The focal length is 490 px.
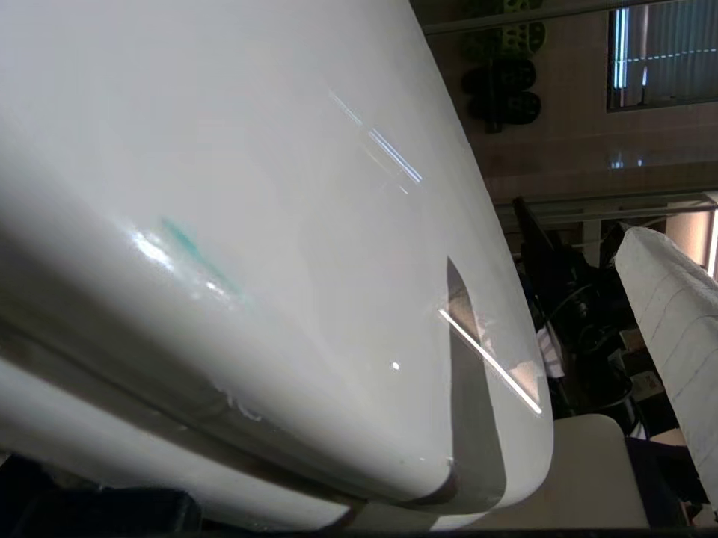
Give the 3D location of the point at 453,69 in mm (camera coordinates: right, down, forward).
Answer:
(289, -601, 1459)

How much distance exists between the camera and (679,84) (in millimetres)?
1374

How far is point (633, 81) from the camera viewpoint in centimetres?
139.3

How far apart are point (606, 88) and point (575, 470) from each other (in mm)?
1418

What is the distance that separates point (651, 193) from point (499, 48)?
0.648 meters

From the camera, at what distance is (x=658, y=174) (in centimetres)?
104.8

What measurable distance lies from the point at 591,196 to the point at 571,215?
0.202ft

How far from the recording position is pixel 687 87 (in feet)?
4.501

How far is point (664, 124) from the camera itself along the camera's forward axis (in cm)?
138.6

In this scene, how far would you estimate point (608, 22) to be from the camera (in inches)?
53.25

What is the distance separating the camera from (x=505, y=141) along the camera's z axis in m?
1.477

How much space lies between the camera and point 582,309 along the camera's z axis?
525 millimetres

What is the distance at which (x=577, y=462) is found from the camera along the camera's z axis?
28.5 centimetres

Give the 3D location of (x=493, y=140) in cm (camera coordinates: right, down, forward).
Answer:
(41.8, -39.6, 148.4)

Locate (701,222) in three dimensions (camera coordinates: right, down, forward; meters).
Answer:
(1.049, -0.143, 1.414)

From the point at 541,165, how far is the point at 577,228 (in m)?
0.443

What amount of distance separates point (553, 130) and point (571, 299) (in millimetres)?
1089
